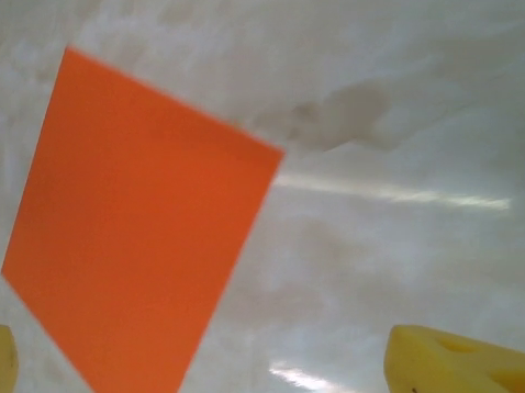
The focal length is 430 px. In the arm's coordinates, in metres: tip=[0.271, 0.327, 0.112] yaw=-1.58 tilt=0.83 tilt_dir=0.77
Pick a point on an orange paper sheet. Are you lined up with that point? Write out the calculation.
Orange paper sheet: at (144, 194)
Spot straight below the gripper: (355, 289)
Error right in the image ≈ -0.117 m
Error up in the image ≈ 0.044 m
Image right, in the arm's axes = (cos(yaw), sin(yaw)) = (cos(-1.58), sin(-1.58)) = (-0.009, -1.000)
Image up, in the arm's axes = (-sin(yaw), cos(yaw)) = (1.000, -0.009)
Move = error right · image right + error up · image up = -0.117 · (-0.009, -1.000) + 0.044 · (1.000, -0.009) = (0.045, 0.117) m
Goal = tip + move = (0.271, 0.327) + (0.045, 0.117) = (0.316, 0.444) m
Distance to move = √(0.045² + 0.117²) = 0.125 m
Lined up (within 0.02 m)? 0.125 ≥ 0.02, so no
